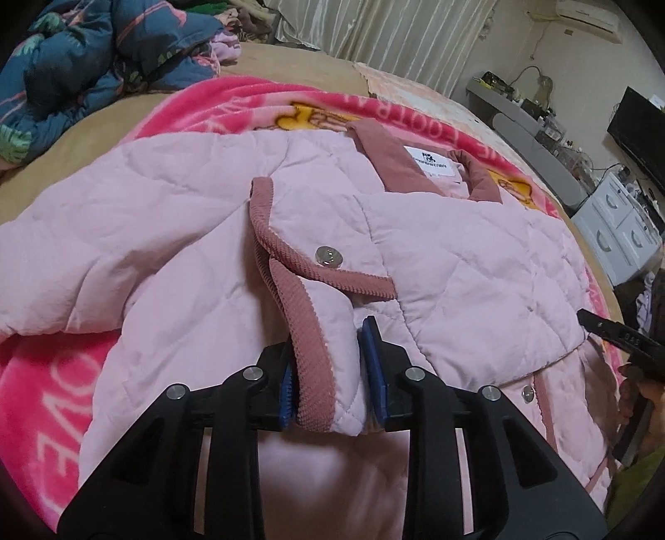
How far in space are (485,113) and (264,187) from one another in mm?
2841

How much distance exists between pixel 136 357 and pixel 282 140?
22.7 cm

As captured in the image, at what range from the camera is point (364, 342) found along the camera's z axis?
0.10 m

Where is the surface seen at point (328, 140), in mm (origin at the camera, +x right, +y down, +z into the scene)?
(-3, -134, 255)

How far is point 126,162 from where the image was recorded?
0.479ft

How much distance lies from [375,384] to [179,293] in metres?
0.10

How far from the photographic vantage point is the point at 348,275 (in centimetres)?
12.3

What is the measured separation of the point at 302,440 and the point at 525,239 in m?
0.26

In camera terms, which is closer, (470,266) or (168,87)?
(470,266)

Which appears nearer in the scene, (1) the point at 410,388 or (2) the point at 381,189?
(1) the point at 410,388

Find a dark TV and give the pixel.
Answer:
(640,128)

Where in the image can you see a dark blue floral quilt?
(83, 62)

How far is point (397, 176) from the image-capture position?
9.55 inches

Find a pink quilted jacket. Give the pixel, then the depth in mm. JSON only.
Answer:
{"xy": [477, 258], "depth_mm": 160}

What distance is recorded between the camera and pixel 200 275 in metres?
0.12

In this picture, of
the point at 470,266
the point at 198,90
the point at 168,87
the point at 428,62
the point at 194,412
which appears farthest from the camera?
the point at 428,62

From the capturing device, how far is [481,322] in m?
0.13

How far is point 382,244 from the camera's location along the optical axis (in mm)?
147

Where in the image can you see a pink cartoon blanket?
(50, 374)

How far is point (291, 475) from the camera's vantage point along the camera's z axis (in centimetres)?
8.1

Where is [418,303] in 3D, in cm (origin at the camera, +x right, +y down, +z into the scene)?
(4.6, 2.1, 12.9)
